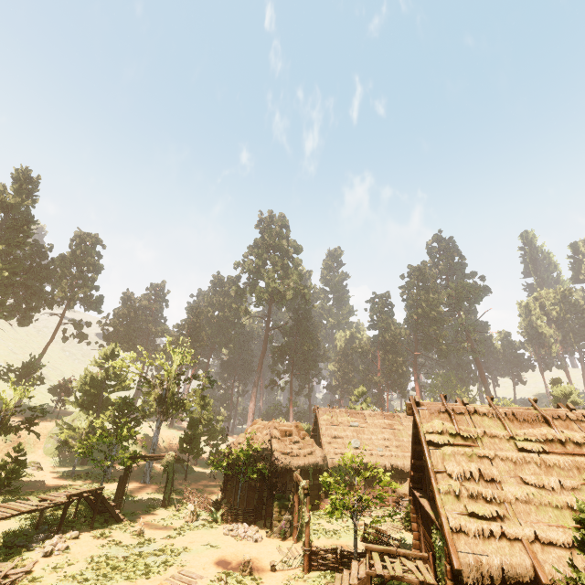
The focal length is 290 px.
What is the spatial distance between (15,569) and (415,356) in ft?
224

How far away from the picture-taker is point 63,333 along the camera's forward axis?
51125mm

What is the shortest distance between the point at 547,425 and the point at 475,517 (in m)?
5.75

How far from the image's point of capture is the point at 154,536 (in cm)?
1719

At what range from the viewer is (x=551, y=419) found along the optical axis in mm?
11977

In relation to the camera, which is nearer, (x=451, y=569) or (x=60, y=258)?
(x=451, y=569)

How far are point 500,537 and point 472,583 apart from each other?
1.56m

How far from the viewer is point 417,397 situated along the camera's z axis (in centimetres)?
1394

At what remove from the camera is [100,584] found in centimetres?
1181

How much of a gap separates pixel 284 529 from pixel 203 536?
4925 mm

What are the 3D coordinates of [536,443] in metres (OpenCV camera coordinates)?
(9.36, 5.81, 11.23)

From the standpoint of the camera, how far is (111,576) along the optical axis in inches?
488

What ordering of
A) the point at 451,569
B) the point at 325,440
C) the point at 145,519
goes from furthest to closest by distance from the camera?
the point at 325,440 → the point at 145,519 → the point at 451,569

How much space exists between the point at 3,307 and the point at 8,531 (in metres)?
34.2

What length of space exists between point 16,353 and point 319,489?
265ft

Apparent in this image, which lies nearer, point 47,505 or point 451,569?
point 451,569

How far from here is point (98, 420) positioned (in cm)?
2858

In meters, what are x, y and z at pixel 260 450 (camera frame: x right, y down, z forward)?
(-2.34, 11.68, 21.67)

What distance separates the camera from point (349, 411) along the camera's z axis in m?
31.7

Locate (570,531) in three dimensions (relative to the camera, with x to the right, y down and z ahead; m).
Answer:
(8.19, 7.04, 8.61)

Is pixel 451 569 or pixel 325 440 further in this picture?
pixel 325 440

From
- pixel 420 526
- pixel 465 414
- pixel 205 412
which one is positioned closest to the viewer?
pixel 465 414

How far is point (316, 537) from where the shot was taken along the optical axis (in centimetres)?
1816
